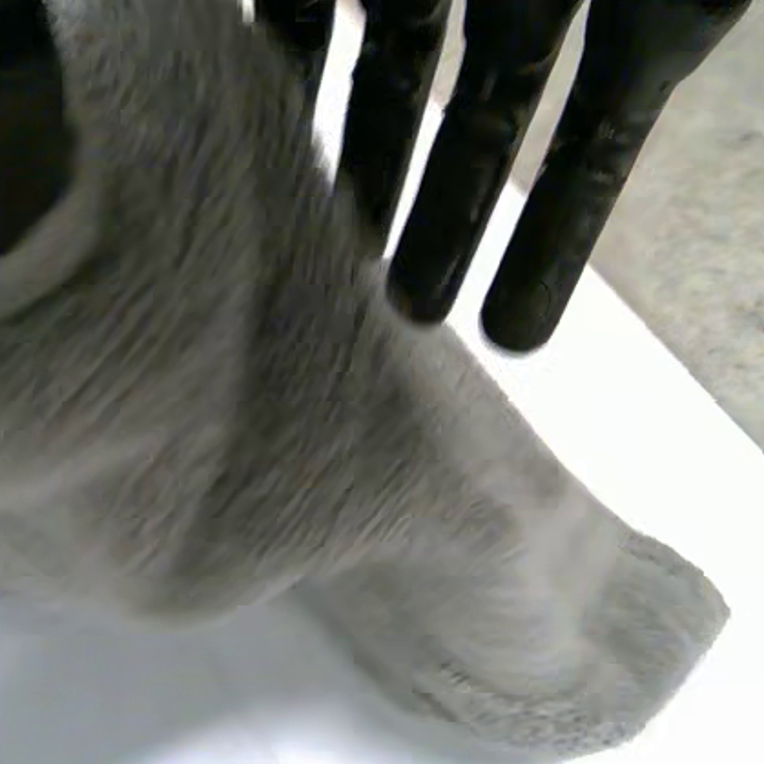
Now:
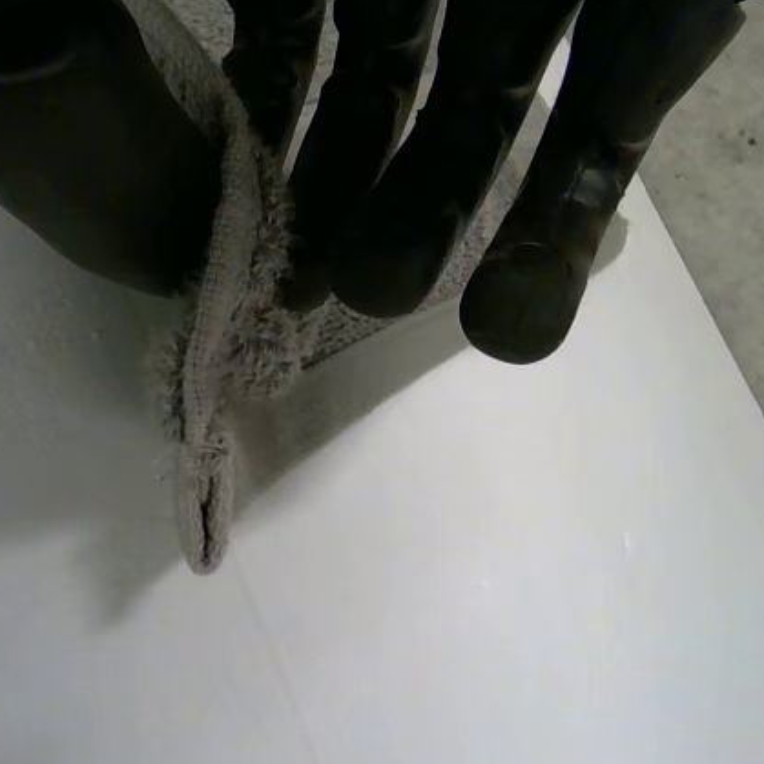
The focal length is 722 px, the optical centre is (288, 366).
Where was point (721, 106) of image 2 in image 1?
[732, 284]
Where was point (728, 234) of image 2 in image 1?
out of view
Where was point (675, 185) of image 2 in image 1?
[711, 359]
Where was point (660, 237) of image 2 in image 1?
[712, 415]
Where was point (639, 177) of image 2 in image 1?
[673, 358]
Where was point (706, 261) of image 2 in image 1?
[763, 425]
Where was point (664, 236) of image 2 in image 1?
[714, 411]
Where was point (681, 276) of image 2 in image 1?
[743, 448]
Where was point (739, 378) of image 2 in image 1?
out of view
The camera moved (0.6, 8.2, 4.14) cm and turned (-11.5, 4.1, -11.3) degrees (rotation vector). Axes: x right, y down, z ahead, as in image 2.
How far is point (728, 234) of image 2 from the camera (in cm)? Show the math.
Same point in image 1: out of view, so can't triangulate
Depth ≈ 55.0 cm
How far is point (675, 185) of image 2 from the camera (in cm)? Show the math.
Same point in image 1: (711, 359)
Lens distortion: small
With the camera's turn undone = (711, 359) rotated by (11.5, -4.1, 11.3) degrees = (656, 293)
Disparity in y = 293 − 185 = 108 px
Pixels from centre = 293 − 366 = -73 px
Depth = (focal length × move down − pixels from centre × move ahead) / disparity = (722 × 8.2 − (-73) × 4.14) / 108 = (5920.4 − (-302.22)) / 108 = 6222.62 / 108 = 57.6 cm
